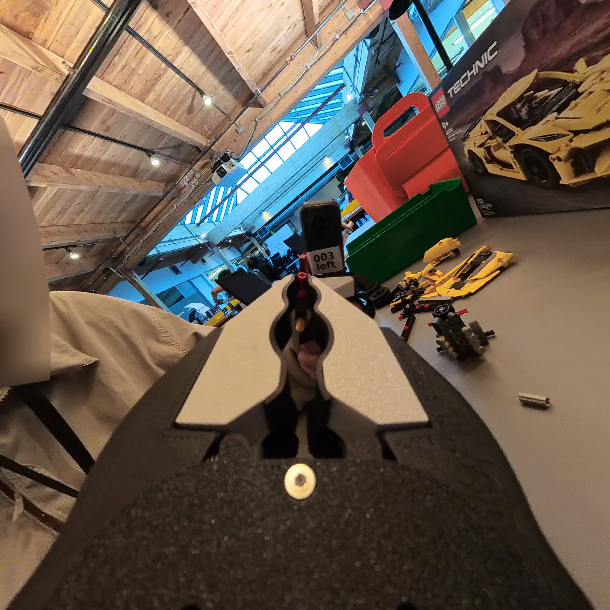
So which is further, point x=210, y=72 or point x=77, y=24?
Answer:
point x=210, y=72
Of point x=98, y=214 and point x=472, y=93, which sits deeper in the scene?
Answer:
point x=98, y=214
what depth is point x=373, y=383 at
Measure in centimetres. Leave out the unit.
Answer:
7.4
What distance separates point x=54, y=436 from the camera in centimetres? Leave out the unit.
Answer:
27.9
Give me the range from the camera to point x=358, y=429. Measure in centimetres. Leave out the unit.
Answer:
6.6
